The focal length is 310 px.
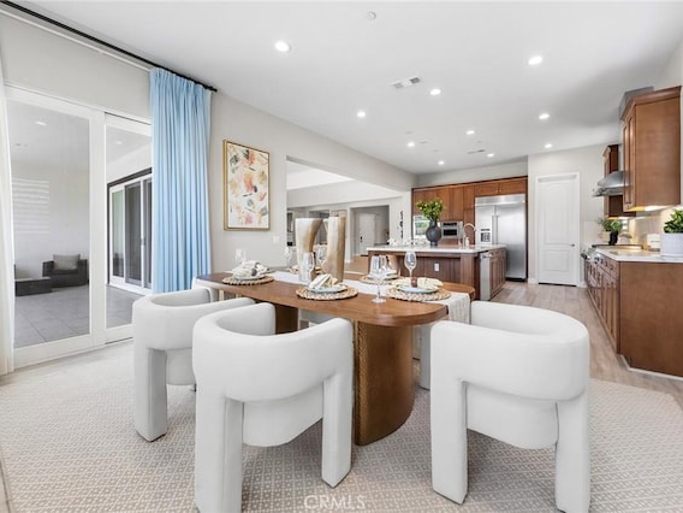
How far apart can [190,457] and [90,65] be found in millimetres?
3293

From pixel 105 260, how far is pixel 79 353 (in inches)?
33.4

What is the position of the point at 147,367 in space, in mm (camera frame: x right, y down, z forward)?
(-940, 539, 1543)

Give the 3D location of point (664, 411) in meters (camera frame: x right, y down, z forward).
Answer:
(1.91, 0.91, 1.82)

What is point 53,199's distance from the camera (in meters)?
2.77

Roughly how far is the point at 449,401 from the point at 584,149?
7.08m

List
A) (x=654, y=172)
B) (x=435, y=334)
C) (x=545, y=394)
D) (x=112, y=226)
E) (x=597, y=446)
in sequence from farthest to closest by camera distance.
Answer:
(x=112, y=226), (x=654, y=172), (x=597, y=446), (x=435, y=334), (x=545, y=394)

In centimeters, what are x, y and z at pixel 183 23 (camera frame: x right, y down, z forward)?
(-128, -190, 258)

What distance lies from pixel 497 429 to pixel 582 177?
270 inches

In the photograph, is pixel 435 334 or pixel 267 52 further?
pixel 267 52

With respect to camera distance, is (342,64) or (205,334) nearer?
(205,334)

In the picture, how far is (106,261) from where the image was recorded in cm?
304

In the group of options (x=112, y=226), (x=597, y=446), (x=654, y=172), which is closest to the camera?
(x=597, y=446)

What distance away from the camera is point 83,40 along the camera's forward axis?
8.91 ft

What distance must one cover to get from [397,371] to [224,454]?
3.18ft

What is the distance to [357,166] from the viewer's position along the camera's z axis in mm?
6240

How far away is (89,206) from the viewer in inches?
115

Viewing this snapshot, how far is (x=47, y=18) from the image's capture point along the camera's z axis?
2517 millimetres

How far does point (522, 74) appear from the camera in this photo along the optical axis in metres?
3.34

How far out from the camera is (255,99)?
3.94 metres

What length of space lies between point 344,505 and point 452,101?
4352 mm

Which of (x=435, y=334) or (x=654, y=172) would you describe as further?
(x=654, y=172)

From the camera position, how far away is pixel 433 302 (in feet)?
4.73
